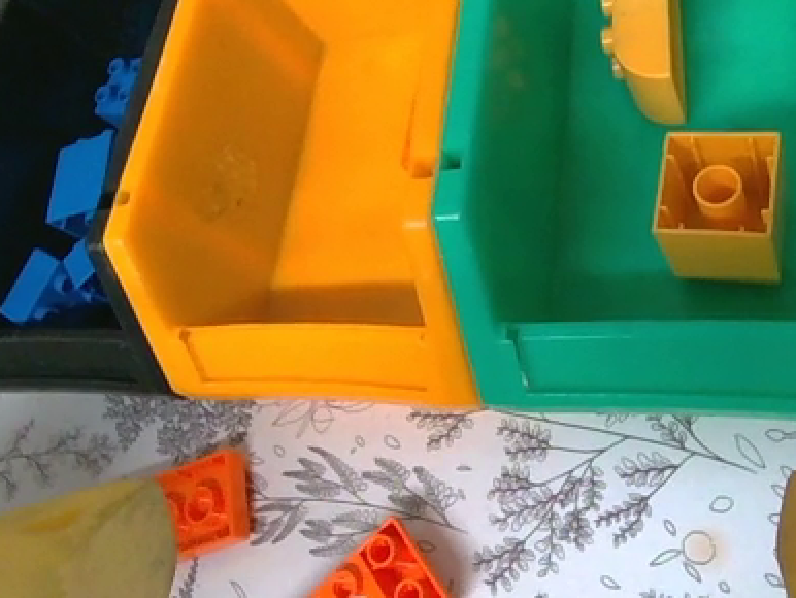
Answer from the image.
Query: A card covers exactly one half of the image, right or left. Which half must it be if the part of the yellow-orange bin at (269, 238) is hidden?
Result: left
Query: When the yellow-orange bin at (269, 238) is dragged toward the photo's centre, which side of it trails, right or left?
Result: left
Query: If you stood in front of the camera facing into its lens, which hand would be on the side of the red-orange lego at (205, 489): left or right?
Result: right
